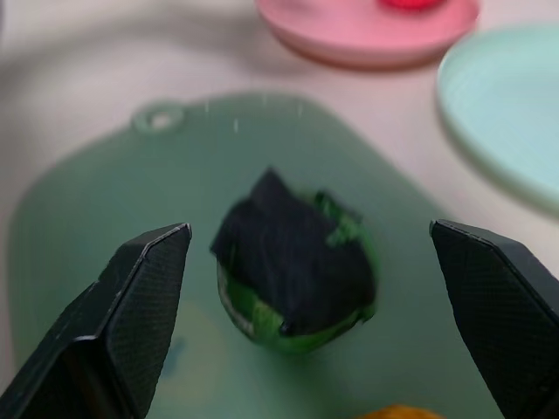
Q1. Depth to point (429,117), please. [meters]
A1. It's about 0.229 m away.

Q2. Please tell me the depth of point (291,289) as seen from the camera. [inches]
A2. Estimated at 3.9 in.

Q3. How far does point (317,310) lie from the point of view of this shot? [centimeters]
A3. 10.4 cm, roughly.

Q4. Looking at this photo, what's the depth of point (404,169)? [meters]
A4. That's 0.202 m.

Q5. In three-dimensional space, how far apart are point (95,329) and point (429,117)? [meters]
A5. About 0.233 m apart.

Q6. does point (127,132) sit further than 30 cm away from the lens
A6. no

